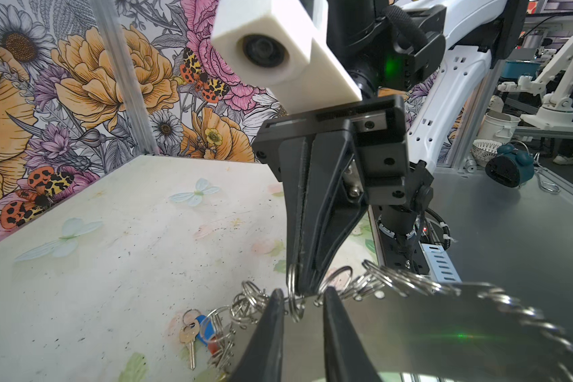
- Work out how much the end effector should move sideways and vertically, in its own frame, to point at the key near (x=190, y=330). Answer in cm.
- It's 15.0 centimeters left and 22.4 centimeters down in the gripper's frame.
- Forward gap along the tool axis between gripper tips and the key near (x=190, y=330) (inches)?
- Still 4.8 inches.
